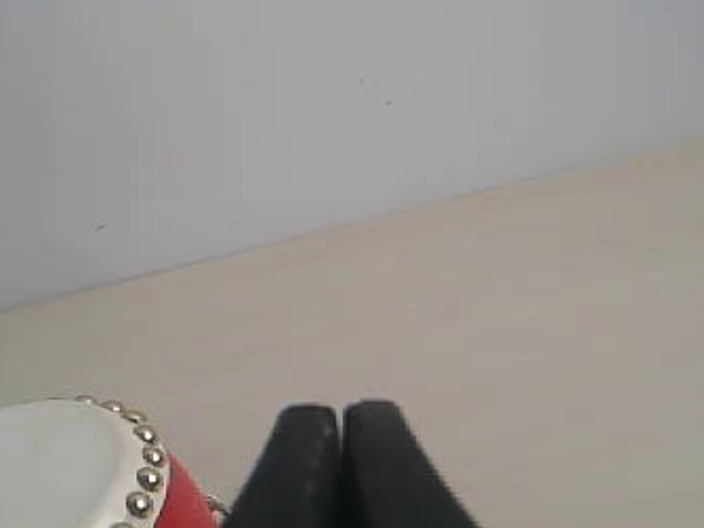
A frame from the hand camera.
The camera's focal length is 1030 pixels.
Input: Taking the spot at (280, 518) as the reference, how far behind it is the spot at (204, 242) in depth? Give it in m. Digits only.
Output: 0.587
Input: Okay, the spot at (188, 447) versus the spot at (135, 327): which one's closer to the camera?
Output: spot at (188, 447)
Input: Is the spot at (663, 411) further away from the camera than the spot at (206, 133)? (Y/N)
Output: N
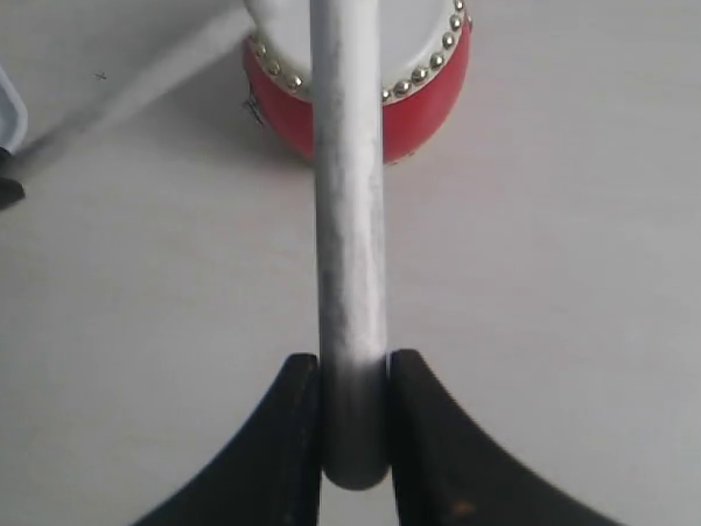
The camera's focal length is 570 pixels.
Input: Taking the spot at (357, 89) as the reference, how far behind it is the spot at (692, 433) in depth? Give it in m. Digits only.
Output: 0.243
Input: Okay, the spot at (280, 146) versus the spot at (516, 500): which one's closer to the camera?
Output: spot at (516, 500)
